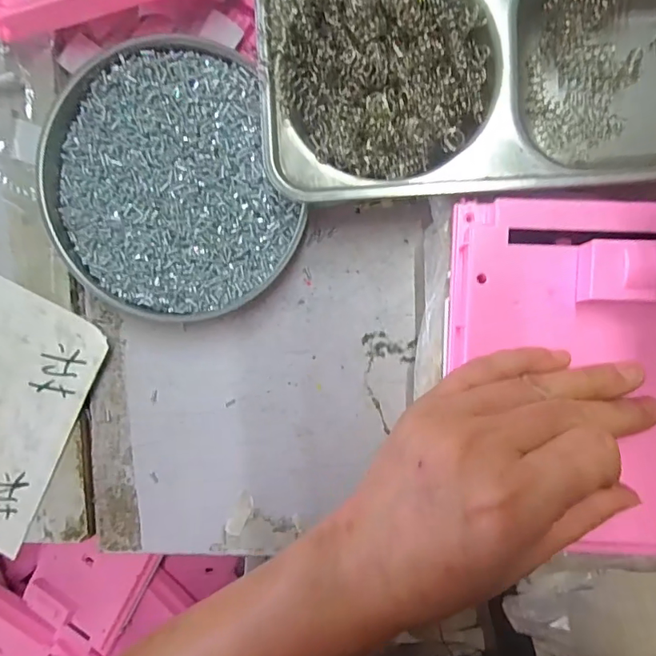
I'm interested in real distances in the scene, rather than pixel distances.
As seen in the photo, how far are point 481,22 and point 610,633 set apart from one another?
0.38m

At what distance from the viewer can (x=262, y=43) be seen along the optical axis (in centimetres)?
24.0

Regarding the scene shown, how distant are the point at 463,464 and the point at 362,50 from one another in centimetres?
18.9

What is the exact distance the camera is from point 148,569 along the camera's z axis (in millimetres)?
582

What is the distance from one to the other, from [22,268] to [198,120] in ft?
0.42

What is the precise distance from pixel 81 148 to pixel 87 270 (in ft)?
0.21

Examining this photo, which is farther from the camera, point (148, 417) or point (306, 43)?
point (148, 417)

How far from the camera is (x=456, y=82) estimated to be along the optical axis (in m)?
0.24

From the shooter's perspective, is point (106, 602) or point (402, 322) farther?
point (106, 602)

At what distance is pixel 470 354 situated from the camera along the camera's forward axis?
0.696ft

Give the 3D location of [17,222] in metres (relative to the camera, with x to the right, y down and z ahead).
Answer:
(-0.169, -0.057, 0.296)

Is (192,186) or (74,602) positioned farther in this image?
(74,602)

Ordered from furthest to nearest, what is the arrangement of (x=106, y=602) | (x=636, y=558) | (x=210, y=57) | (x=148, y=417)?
(x=106, y=602) → (x=148, y=417) → (x=210, y=57) → (x=636, y=558)

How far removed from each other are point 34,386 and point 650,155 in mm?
350

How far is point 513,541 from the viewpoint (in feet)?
0.52

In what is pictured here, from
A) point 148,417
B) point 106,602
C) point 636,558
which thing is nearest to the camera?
point 636,558

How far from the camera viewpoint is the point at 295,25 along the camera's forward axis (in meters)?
0.24

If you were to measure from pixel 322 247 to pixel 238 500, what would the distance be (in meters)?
0.15

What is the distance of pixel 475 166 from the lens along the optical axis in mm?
232

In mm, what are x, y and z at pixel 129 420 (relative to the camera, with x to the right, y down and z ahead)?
(-115, 55, 299)

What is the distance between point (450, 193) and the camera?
23.6 centimetres

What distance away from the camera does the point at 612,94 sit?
253 mm

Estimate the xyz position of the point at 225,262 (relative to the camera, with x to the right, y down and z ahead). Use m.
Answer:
(-0.054, -0.034, 0.279)
